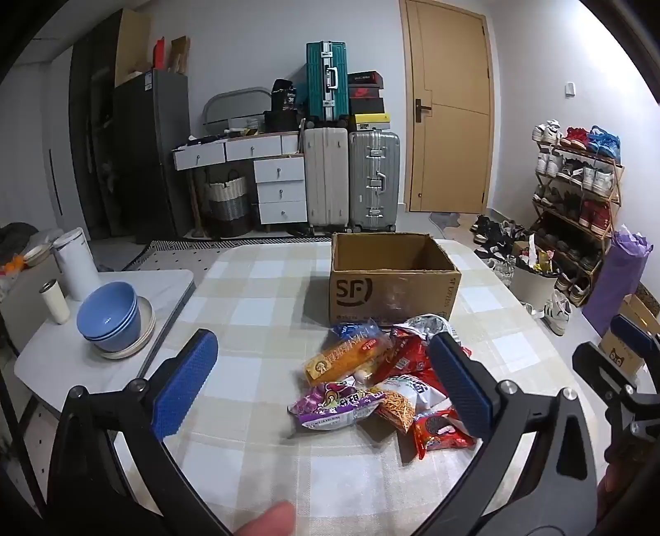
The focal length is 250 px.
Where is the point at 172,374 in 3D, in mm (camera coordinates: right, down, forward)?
(-53, 40, 70)

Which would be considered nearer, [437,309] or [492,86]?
[437,309]

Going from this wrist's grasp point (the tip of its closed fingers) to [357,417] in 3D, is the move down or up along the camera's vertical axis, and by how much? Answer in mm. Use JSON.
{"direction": "down", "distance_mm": 149}

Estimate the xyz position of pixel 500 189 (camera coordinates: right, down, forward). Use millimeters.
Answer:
(1975, -793, 2292)

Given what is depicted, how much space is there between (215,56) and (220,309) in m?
2.47

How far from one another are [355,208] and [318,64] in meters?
1.14

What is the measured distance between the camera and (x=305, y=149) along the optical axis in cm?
167.2

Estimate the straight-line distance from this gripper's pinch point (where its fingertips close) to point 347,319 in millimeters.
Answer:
306

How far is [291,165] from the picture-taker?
5.674 feet

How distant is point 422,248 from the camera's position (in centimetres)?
50.3

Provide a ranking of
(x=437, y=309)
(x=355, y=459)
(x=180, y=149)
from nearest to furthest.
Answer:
(x=355, y=459) < (x=437, y=309) < (x=180, y=149)

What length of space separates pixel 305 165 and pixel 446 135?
60.98 inches

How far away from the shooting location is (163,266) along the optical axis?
1.61 metres

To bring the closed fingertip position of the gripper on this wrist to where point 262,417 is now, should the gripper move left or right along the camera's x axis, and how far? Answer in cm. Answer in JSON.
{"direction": "left", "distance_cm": 7.8}

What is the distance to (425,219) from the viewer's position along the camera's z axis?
2.28 m

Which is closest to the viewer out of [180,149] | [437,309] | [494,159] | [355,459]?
[355,459]

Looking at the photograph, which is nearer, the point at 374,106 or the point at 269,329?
the point at 269,329

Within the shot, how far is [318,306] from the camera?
47.6 centimetres

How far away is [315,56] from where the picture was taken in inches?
54.82

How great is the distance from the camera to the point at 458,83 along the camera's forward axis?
1.87m

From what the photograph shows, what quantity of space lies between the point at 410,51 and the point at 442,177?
1.38 meters

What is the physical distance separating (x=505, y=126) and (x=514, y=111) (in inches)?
9.61

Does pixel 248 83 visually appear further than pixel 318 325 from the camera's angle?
Yes

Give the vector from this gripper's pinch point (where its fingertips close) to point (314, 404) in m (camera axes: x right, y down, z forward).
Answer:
(-0.013, 0.139, 0.141)

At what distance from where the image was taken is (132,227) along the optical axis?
197.3 cm

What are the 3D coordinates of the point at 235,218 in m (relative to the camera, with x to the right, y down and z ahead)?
(-0.713, -0.333, 1.918)

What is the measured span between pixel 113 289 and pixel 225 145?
4.814 ft
